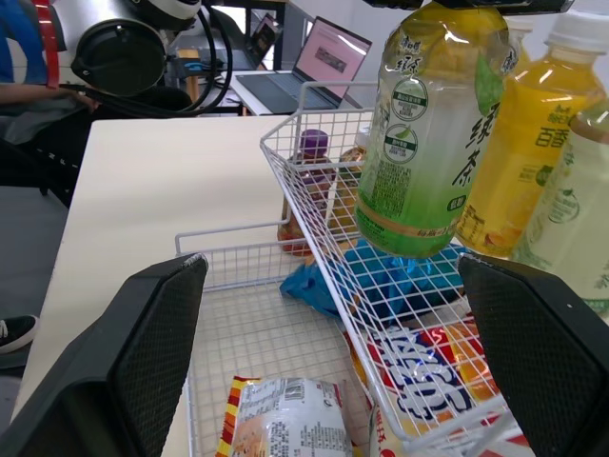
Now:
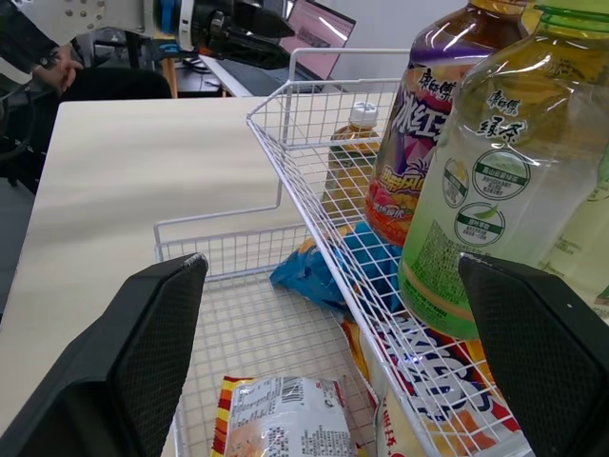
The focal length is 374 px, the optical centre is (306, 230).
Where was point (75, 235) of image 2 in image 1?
[104, 244]
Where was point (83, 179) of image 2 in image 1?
[112, 192]
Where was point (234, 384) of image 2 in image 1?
[243, 383]
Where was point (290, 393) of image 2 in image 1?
[293, 392]
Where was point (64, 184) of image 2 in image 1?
[95, 196]
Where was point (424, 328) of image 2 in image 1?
[415, 337]
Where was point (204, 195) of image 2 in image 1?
[221, 209]
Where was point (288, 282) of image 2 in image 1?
[296, 292]
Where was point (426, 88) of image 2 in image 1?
hidden
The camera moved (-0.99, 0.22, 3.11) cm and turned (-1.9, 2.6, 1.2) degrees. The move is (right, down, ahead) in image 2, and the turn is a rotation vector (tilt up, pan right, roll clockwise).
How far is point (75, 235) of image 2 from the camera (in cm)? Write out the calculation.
Match in image 1: (104, 244)
Lens distortion: small
Without the rotation = (104, 244) rotated by (1.9, -2.6, -1.2) degrees = (82, 236)
Parallax in x = 82 - 75 = 7 px, too small to triangulate
Estimated depth ≈ 43.0 cm
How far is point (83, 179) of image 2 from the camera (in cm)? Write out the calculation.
Match in image 1: (112, 192)
Lens distortion: small
Without the rotation = (112, 192) rotated by (1.9, -2.6, -1.2) degrees = (88, 183)
Parallax in x = 88 - 83 = 5 px, too small to triangulate
Estimated depth ≈ 50.8 cm
